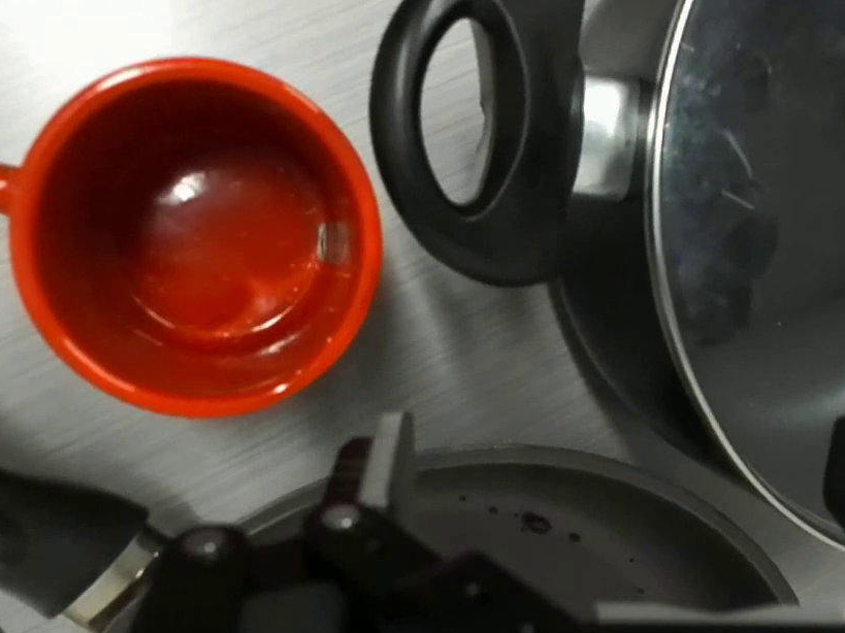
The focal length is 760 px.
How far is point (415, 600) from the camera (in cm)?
9.1
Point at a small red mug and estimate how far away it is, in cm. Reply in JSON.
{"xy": [196, 237], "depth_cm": 26.6}
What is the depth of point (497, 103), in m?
0.184
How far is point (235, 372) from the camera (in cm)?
23.7
